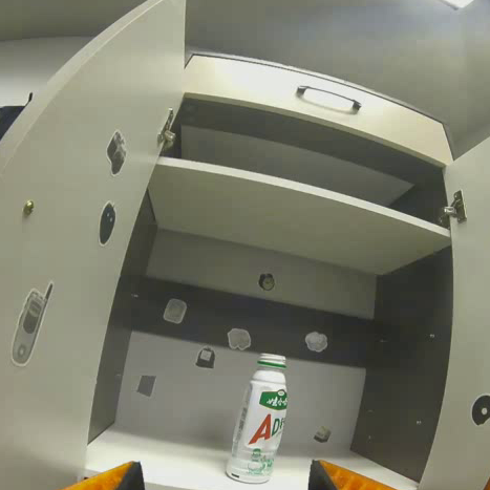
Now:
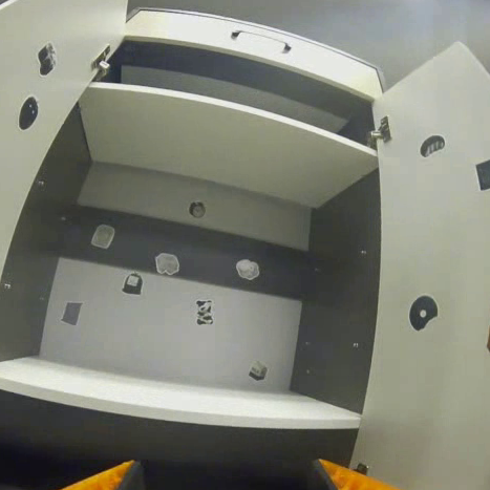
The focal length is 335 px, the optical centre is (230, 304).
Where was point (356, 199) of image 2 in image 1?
[427, 279]
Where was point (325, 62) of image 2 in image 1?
[394, 122]
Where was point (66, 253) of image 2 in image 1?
[138, 327]
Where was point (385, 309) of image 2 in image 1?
[450, 398]
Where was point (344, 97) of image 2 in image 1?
[414, 162]
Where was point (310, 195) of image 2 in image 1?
[377, 264]
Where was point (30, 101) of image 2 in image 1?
[107, 209]
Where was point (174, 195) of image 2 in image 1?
[243, 266]
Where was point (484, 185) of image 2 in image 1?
out of view
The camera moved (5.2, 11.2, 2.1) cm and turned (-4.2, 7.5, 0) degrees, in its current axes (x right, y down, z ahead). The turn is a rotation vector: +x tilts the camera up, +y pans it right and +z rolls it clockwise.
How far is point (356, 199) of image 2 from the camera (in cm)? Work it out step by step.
Match in image 1: (427, 279)
Lens distortion: too large to triangulate
Depth ≈ 53.1 cm
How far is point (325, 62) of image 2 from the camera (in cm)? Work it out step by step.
Match in image 1: (394, 122)
Lens distortion: too large to triangulate
Depth ≈ 43.7 cm
